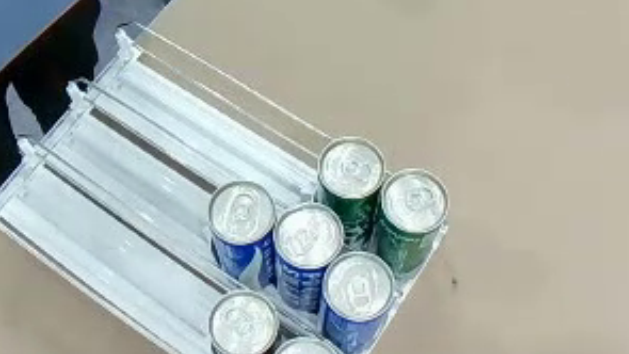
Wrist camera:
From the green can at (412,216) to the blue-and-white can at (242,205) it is 0.127 metres.
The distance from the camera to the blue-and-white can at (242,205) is 0.568 metres.
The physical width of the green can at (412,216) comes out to 0.046 metres.
